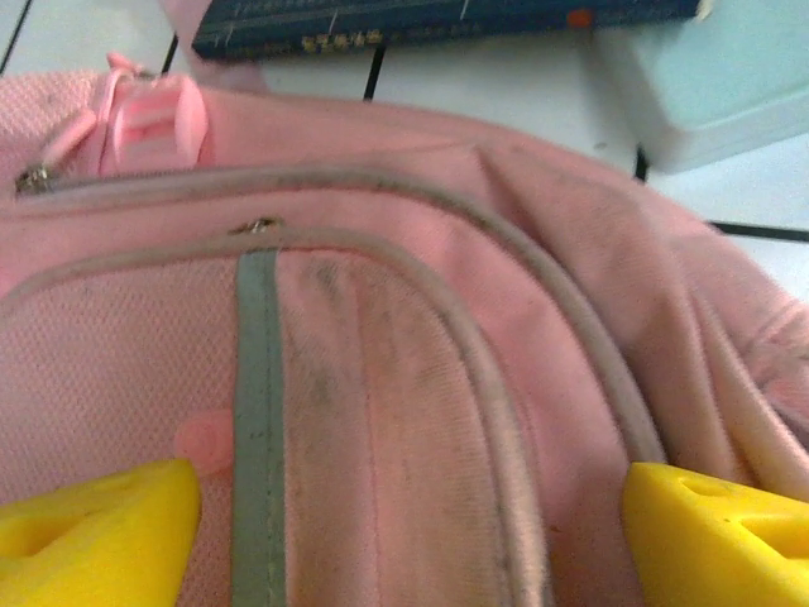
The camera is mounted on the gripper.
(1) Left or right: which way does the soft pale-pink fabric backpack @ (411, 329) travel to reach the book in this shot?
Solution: left
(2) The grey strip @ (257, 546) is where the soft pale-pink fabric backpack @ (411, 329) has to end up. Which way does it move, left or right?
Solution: left
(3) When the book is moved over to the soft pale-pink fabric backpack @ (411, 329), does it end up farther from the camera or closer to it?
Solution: closer
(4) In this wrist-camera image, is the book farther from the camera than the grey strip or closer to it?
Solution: farther
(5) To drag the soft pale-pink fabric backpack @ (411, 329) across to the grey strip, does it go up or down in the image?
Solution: down
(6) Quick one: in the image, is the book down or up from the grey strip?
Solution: up
